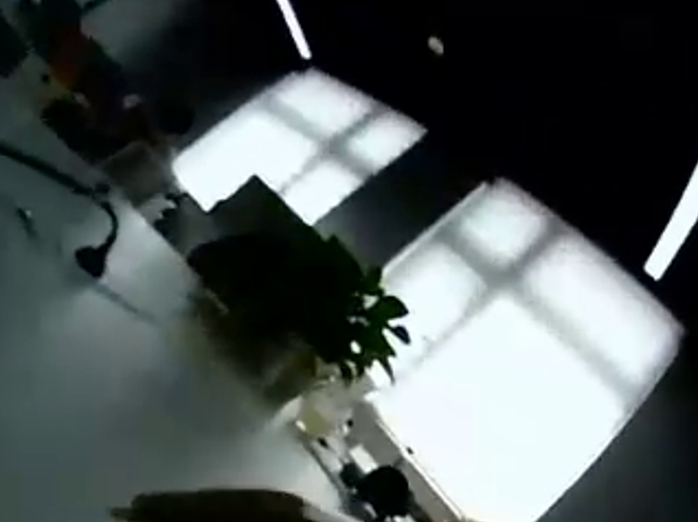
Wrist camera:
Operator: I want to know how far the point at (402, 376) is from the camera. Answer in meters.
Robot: Close to 2.584 meters.
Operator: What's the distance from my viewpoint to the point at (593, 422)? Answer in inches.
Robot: It's 87.2 inches away.
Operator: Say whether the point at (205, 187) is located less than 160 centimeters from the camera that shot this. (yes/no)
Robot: no
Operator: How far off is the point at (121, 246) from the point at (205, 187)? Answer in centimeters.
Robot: About 319.8 centimeters.
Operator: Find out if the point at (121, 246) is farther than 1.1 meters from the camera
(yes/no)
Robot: no
